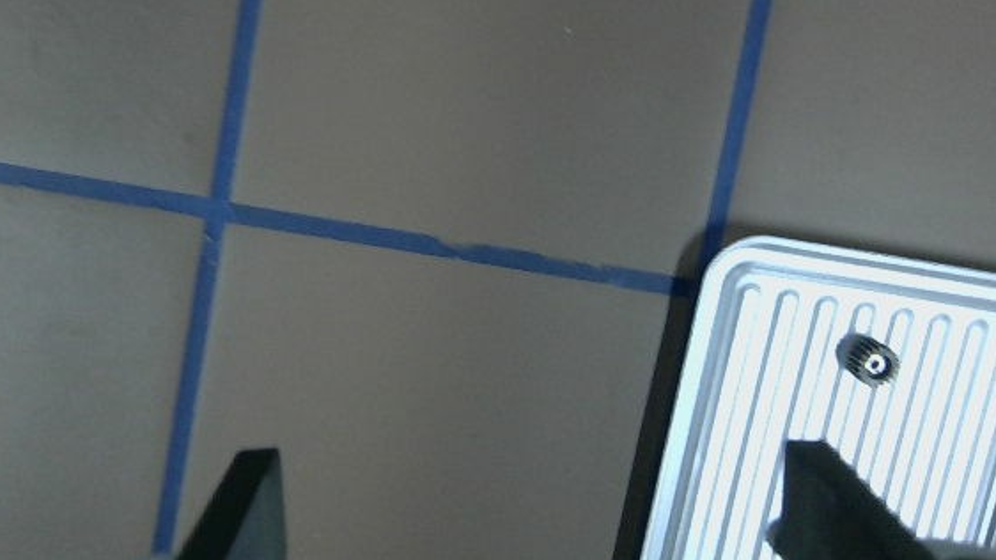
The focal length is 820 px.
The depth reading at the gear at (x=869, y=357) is 41.0 cm.
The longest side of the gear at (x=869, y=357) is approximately 3.2 cm.
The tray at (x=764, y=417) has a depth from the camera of 41.7 cm.
